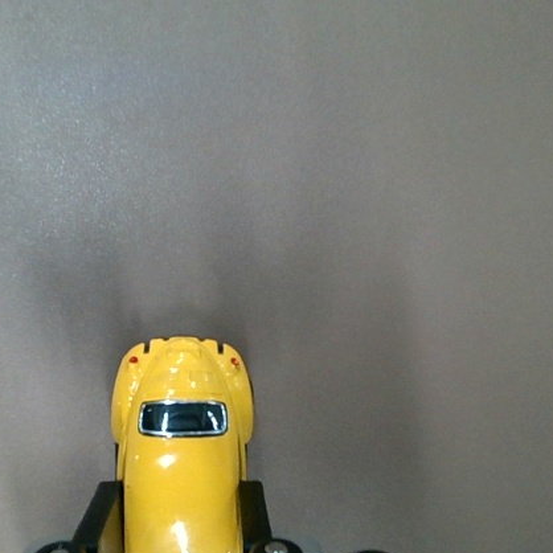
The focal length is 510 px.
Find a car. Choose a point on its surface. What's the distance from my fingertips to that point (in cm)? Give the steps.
Where the fingertips would meet: pixel (181, 506), depth ≈ 16.4 cm
Car: pixel (183, 390), depth ≈ 14.8 cm
Forward = object depth - fingertip depth = 14.8 - 16.4 = -1.6 cm
Right of the fingertips ≈ 0.2 cm
Down from the fingertips ≈ -3.9 cm
Straight-line distance = √(forward² + right² + down²) = √((-1.6)² + 0.2² + (-3.9)²) = 4.2 cm
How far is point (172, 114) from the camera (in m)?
0.17
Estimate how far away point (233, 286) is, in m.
0.18
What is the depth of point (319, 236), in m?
0.18
